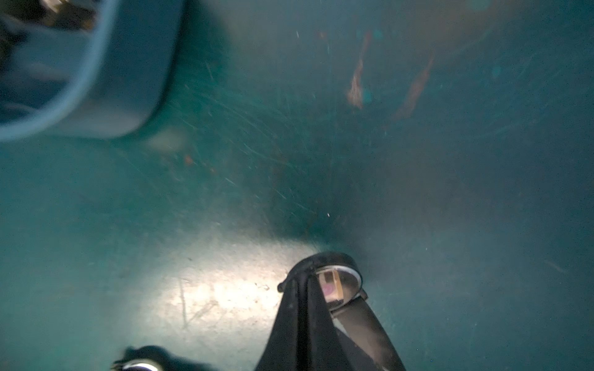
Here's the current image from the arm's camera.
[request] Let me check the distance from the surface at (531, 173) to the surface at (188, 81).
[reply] 0.281 meters.
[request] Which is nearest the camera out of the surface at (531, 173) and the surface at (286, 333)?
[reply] The surface at (286, 333).
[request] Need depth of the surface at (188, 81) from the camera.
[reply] 0.159 meters.
